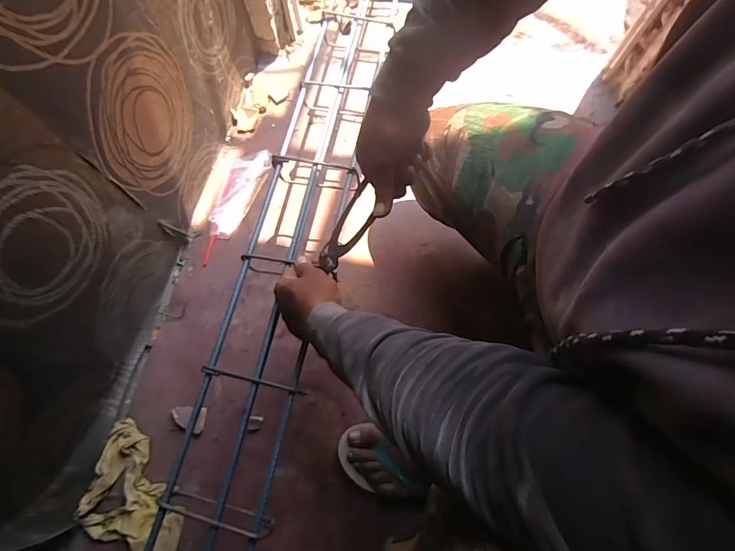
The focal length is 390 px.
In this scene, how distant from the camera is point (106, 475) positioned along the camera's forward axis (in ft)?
2.197

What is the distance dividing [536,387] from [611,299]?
0.069 meters

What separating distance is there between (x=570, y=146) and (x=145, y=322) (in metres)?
0.782

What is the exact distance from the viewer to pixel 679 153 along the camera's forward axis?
20.1 centimetres

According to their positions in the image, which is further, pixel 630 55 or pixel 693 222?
pixel 630 55

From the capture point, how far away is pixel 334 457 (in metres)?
0.683

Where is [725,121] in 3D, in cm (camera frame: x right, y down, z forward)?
(16.7, -7.2, 18.0)

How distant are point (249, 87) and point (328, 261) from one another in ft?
2.019

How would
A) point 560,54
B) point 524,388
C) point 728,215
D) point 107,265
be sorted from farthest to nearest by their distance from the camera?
point 560,54
point 107,265
point 524,388
point 728,215

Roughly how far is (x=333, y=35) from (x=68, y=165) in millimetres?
764

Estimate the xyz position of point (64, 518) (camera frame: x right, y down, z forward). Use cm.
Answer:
(-49.6, 39.9, 63.2)

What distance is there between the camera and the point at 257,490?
0.663m

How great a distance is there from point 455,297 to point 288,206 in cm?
41.1

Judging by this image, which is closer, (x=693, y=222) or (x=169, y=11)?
(x=693, y=222)

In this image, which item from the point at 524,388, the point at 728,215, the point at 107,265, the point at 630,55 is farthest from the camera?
the point at 630,55

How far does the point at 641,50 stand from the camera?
822 mm

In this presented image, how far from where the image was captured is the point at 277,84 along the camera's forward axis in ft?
3.120

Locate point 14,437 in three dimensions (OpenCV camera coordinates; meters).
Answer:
(-0.490, 0.225, 0.535)

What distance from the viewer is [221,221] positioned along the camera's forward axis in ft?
2.723

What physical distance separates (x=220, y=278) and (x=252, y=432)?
30.9cm

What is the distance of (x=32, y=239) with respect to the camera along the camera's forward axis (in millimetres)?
494

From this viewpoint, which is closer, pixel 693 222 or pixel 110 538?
pixel 693 222

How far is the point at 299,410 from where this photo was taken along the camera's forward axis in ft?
2.359
